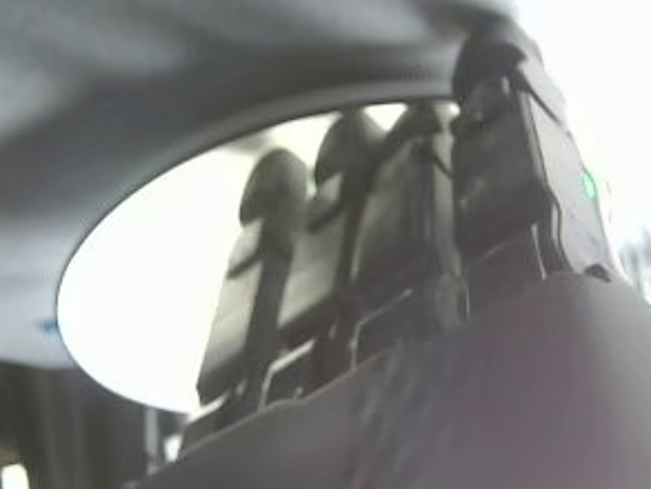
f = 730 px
(1) distance camera pixel (618, 36)
(Unit: mm)
Solution: Roughly 189 mm
(2) How far are pixel (89, 1) and pixel (381, 58) from each other, in mm?
Solution: Roughly 72 mm
(3) Looking at this photo, what's the depth of pixel (32, 34), in mm?
Solution: Roughly 143 mm
(4) Say the depth of pixel (154, 132). (Unit: mm)
Solution: Roughly 198 mm
(5) Is pixel (89, 1) more in the foreground than pixel (192, 50)? True or false?
Solution: True
(6) What's the camera depth reading for pixel (381, 58), in mm?
Solution: Roughly 180 mm
(7) How far does pixel (32, 34) sit from pixel (192, 50), in mm?
Solution: Roughly 34 mm
